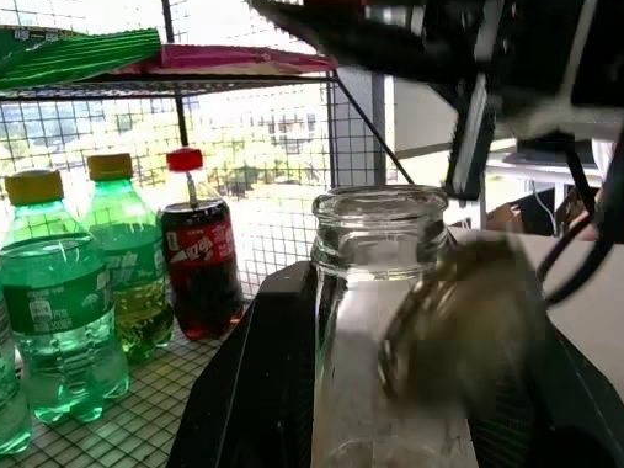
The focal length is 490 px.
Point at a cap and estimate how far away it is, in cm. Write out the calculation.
Position in the image: (31, 186)
Endpoints: (32, 170), (36, 202)
Span in pixels = sqrt((36 - 32)^2 + (202 - 170)^2) = 32 px
Actual span ≈ 1.9 cm
Distance from the camera = focal length * actual span / span in pixels = 490 * 1.9 / 32 = 29.1 cm
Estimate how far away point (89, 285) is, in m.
0.301
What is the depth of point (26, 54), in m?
0.185
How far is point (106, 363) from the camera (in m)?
0.323
